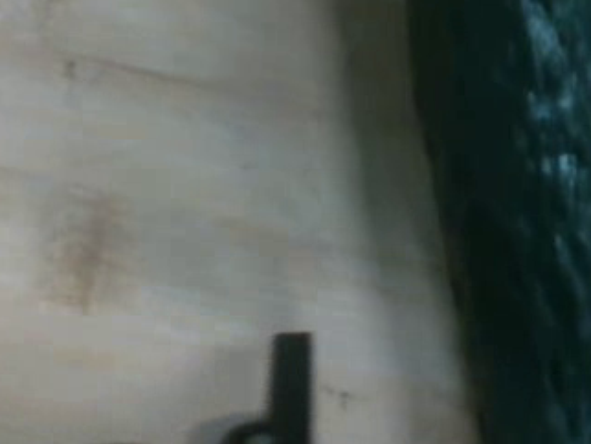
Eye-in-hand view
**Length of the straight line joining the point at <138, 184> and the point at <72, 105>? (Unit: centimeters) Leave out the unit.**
1.9

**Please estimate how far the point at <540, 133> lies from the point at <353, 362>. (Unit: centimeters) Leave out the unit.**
6.3

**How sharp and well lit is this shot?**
It's blurry and rather dim, with soft shadows.

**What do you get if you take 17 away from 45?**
28

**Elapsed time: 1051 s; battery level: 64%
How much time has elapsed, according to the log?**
1051 seconds

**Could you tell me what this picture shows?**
It's a blurry close view of a pale, wood-like surface with brownish marks, a dark greenish shiny shape along the right side, and a black piece poking in from the bottom that is probably part of the gripper.

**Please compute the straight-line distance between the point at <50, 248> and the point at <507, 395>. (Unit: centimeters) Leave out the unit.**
8.7

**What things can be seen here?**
A pale wood-like surface, a dark greenish shiny shape, and a black piece at the bottom edge.

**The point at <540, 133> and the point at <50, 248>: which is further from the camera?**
point at <50, 248>

